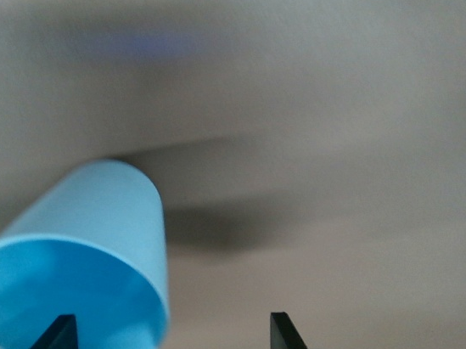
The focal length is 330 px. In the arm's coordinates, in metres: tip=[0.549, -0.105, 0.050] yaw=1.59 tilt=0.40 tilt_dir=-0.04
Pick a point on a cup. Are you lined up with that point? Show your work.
Cup: at (81, 255)
Going straight down, the gripper lands at: (180, 248)
Error right in the image ~ -0.054 m
Error up in the image ~ 0.013 m, ignoring height (the point only appears below the landing spot because of the viewpoint)
Image right, in the arm's axes = (cos(yaw), sin(yaw)) = (cos(1.59), sin(1.59)) = (-0.019, 1.000)
Image up, in the arm's axes = (-sin(yaw), cos(yaw)) = (-1.000, -0.019)
Move = error right * image right + error up * image up = -0.054 * (-0.019, 1.000) + 0.013 * (-1.000, -0.019) = (-0.012, -0.054) m
Goal = tip + move = (0.549, -0.105) + (-0.012, -0.054) = (0.537, -0.159) m
Distance to move = sqrt((-0.012)**2 + (-0.054)**2) = 0.055 m
Lined up (within 0.02 m)? 0.055 >= 0.02, so no
